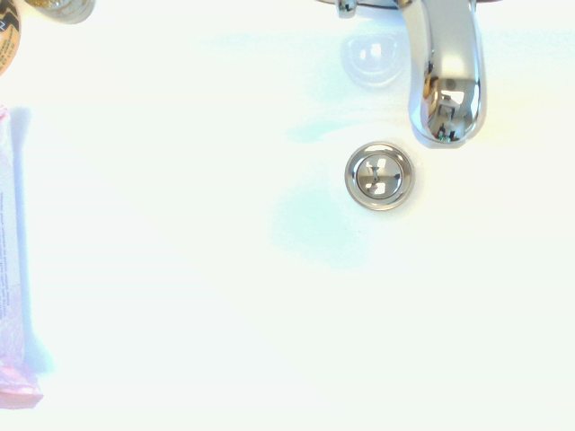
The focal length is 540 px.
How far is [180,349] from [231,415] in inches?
2.48

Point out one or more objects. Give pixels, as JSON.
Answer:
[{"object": "spout", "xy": [446, 81]}]

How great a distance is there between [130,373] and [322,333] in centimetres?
15.2

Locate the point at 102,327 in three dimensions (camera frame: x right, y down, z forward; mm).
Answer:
(-145, 91, 428)

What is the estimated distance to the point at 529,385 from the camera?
0.407 metres

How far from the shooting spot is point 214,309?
0.423 metres

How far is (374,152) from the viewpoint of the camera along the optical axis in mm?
424

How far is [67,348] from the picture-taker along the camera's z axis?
16.86 inches

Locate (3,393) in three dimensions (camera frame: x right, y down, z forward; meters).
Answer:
(-0.219, 0.141, 0.422)

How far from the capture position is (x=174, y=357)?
42.3 centimetres

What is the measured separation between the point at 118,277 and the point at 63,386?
0.093 meters

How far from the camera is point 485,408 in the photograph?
0.407 meters

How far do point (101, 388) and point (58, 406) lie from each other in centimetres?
3.7

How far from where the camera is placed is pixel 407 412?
0.409 m

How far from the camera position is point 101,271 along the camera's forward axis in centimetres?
43.1
